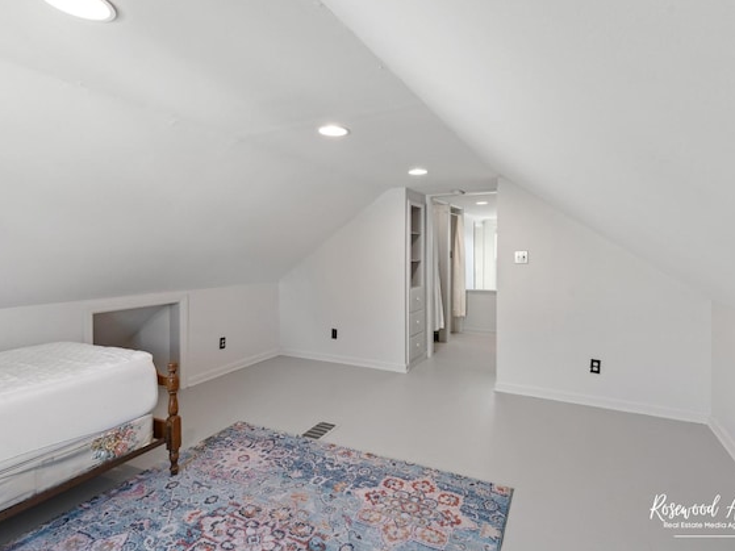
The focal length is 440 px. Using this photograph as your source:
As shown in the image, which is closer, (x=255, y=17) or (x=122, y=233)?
(x=255, y=17)

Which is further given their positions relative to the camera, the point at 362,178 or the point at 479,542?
the point at 362,178

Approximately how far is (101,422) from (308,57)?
1992 mm

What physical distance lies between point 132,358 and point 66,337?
3.98ft

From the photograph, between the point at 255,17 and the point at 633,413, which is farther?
the point at 633,413

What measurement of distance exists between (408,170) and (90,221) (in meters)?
2.24

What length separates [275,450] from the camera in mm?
2770

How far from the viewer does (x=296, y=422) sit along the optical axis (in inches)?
127

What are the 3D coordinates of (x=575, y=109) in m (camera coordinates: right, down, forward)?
(0.38, -0.30, 0.79)

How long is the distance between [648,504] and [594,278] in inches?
69.7

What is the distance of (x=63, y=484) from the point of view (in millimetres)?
2046

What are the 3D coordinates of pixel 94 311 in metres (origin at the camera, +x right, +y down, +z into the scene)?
(-2.10, 0.27, 3.39)

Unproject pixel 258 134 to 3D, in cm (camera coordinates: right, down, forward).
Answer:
(-63, -81, 253)

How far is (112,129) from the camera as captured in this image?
6.82 ft

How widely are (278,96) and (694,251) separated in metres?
1.75

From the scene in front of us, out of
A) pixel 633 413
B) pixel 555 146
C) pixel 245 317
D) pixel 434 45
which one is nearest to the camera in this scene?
pixel 434 45

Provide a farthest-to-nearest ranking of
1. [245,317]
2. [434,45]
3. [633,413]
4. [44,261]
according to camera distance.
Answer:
[245,317] → [633,413] → [44,261] → [434,45]

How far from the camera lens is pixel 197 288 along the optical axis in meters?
4.17

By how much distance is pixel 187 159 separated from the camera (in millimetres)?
2536

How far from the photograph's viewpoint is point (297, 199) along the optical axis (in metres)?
3.70

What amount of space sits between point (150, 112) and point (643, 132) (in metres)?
2.12

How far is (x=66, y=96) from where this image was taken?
183 centimetres

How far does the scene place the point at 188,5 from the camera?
1.28 metres
